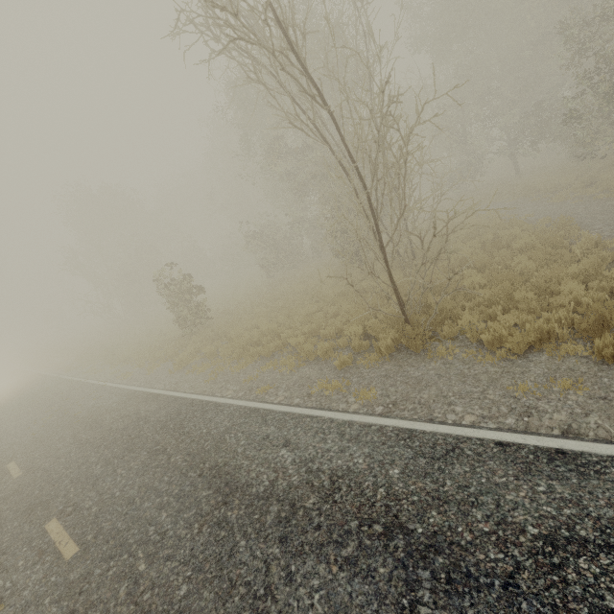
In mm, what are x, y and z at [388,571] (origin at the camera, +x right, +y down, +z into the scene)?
(779, 2541, 2951)

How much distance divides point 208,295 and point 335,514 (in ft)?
84.8

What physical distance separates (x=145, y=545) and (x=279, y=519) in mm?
2042

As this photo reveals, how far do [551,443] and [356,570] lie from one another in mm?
2659

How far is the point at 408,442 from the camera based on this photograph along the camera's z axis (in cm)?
438

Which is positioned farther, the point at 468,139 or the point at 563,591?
the point at 468,139

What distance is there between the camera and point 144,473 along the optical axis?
590cm

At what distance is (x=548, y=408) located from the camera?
14.0 feet

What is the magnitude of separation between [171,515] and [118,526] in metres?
0.98

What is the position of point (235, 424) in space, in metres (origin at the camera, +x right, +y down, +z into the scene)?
(-1.50, 2.47, 6.45)

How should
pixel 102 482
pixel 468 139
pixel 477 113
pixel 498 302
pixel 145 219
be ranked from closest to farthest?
pixel 102 482
pixel 498 302
pixel 468 139
pixel 477 113
pixel 145 219

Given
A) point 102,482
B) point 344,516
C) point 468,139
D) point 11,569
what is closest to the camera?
point 344,516

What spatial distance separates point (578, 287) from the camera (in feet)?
21.4

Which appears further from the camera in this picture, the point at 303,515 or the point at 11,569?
the point at 11,569

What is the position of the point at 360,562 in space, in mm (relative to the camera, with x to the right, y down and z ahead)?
(539, 2588, 3107)

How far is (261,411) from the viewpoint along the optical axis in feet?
21.7

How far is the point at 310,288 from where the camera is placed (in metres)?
15.5

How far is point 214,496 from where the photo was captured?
15.4 ft

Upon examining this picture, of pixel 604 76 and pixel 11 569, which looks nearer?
pixel 11 569

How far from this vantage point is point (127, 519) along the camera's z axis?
16.1ft

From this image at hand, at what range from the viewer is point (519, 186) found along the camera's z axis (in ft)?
66.4

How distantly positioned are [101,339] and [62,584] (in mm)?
25858
